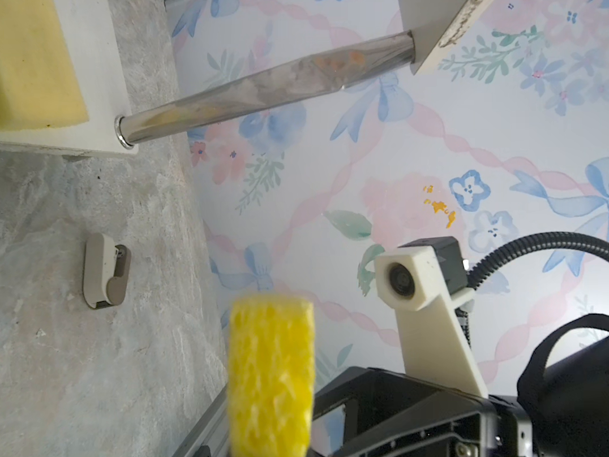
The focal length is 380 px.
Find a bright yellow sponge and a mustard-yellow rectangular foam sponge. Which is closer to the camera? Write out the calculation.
Bright yellow sponge: at (270, 354), depth ~ 7.0 cm
Mustard-yellow rectangular foam sponge: at (32, 87), depth ~ 23.5 cm
Comparison: 7.0 < 23.5
Answer: bright yellow sponge
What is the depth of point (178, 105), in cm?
34.5
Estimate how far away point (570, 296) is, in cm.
59.5
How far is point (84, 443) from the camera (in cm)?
32.9
